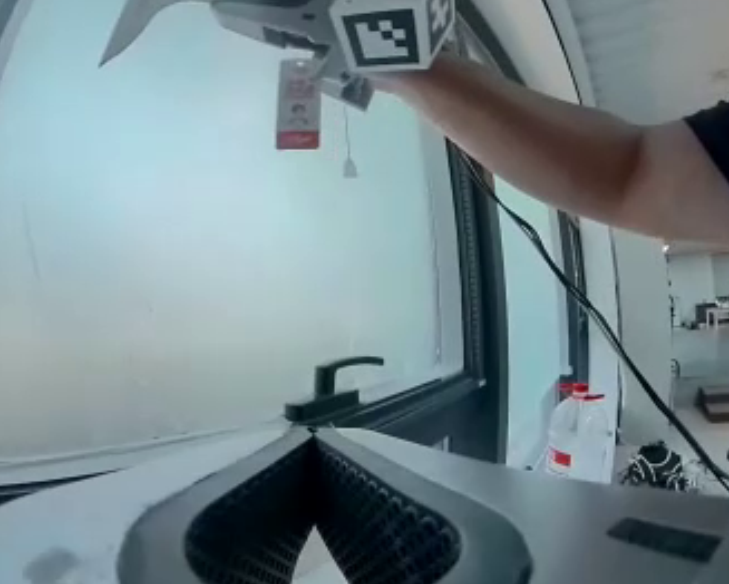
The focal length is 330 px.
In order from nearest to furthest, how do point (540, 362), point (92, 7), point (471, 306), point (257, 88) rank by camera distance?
1. point (92, 7)
2. point (257, 88)
3. point (471, 306)
4. point (540, 362)

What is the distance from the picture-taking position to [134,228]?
27.8cm

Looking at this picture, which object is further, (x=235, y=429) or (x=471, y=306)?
(x=471, y=306)

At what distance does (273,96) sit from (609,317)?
3.360 m

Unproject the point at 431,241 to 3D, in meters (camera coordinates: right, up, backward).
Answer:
(0.144, 0.106, -0.722)

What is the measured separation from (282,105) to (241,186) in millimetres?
146

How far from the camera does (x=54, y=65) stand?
0.203 m

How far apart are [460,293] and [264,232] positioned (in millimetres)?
476

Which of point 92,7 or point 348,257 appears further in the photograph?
point 348,257

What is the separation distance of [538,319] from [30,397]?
174.5cm

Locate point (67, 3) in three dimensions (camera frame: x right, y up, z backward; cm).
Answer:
(-30.7, 31.3, -19.9)

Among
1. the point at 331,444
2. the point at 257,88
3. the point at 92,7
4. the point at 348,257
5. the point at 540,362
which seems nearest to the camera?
the point at 331,444

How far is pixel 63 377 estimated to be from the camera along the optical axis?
22.3cm

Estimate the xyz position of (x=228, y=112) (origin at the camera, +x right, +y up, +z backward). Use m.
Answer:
(-0.165, 0.226, -0.363)

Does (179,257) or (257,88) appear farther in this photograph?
(257,88)

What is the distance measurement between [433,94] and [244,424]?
401mm

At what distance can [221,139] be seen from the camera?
35.6cm

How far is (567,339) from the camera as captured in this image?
6.990 feet

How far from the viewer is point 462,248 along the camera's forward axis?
0.734 meters

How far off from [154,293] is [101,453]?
0.161m

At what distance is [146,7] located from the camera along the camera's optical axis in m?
0.197

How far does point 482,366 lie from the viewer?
72.9cm

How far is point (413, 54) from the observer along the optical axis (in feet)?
0.716
